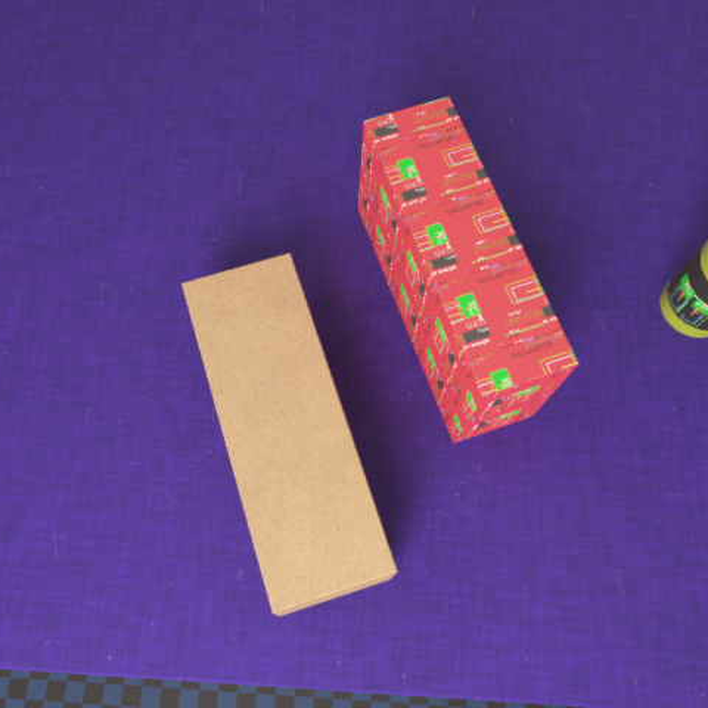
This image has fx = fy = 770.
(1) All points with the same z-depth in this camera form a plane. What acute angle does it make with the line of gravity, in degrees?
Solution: approx. 69 deg
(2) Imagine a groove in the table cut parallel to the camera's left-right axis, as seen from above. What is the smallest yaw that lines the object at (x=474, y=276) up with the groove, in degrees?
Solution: approx. 70 deg
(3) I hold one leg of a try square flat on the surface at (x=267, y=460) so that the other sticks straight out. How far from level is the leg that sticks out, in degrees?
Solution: approx. 90 deg
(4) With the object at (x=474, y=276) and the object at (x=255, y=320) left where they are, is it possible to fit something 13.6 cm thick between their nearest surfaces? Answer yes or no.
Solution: no
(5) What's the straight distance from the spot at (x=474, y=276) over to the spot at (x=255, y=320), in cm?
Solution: approx. 16.2 cm
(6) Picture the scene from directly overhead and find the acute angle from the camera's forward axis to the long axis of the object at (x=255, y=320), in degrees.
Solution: approx. 23 deg
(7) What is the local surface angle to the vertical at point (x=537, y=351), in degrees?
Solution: approx. 90 deg
